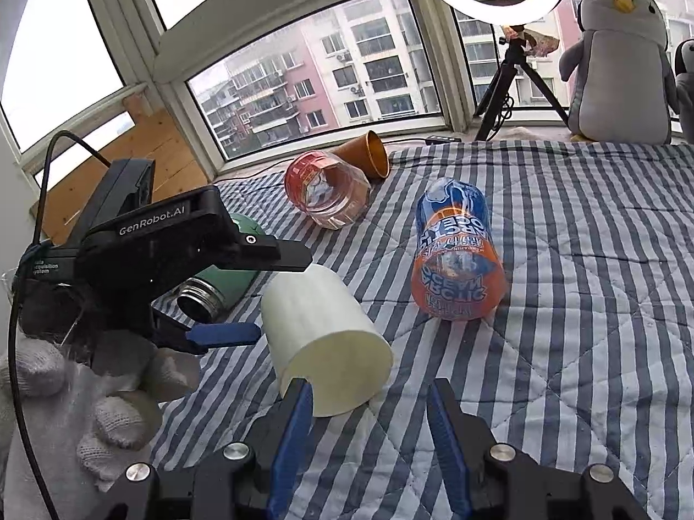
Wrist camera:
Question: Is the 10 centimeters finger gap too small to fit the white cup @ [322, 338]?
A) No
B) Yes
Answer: A)

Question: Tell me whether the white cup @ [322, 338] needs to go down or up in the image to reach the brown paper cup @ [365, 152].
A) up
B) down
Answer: A)

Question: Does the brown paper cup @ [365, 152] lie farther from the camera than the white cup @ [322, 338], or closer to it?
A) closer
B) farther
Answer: B)

